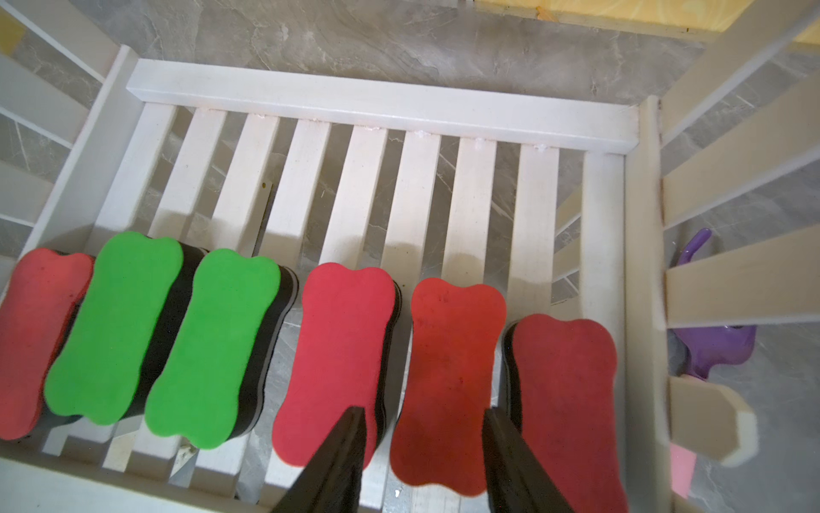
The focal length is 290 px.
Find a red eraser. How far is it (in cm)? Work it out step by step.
Pixel: (437, 453)
Endpoints: (407, 381), (491, 391)
Apparent size = sqrt((491 - 407)**2 + (391 - 381)**2) = 85 px
Real size ~ 3.1 cm
Depth = focal length * real size / apparent size = 290 * 3.1 / 85 = 10.6 cm
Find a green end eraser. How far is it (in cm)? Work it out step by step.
Pixel: (203, 405)
Endpoints: (177, 336), (268, 363)
Apparent size = sqrt((268 - 177)**2 + (363 - 336)**2) = 95 px
Real size ~ 3.8 cm
Depth = focal length * real size / apparent size = 290 * 3.8 / 95 = 11.6 cm
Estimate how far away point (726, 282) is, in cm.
9.4
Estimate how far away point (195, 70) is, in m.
0.164
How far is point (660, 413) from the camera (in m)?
0.106
